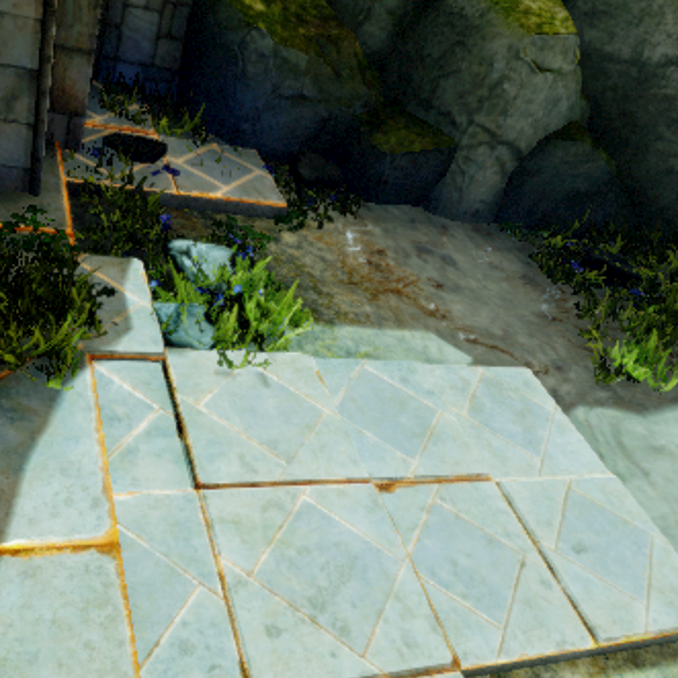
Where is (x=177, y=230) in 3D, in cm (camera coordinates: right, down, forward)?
(-151, -99, 589)

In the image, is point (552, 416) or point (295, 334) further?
point (552, 416)

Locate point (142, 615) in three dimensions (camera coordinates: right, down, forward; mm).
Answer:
(-931, 1308, 2916)

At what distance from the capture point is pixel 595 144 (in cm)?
812

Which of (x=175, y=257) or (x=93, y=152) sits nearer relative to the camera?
(x=175, y=257)

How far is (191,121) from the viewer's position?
24.5ft

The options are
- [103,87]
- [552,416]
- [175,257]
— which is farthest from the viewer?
[103,87]

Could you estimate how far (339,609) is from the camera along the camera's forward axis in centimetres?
337

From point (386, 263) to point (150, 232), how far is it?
2459mm

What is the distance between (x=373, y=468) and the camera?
432 centimetres

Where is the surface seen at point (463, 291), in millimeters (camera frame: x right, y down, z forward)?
(1186, -458, 7034)

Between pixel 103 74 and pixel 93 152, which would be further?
pixel 103 74

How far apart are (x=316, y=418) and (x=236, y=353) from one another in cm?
74

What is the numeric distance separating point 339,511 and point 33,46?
3863 millimetres

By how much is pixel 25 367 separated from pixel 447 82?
18.9 feet

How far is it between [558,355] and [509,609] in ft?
10.5

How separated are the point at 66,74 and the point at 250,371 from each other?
3.27 meters

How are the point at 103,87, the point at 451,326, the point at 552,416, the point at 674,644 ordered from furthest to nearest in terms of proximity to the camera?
the point at 103,87, the point at 451,326, the point at 552,416, the point at 674,644

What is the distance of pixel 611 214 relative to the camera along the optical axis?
8488mm

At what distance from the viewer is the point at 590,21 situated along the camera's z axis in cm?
812

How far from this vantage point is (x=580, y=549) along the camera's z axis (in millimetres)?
4536

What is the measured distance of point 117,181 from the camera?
5.86 metres

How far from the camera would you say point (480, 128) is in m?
7.61
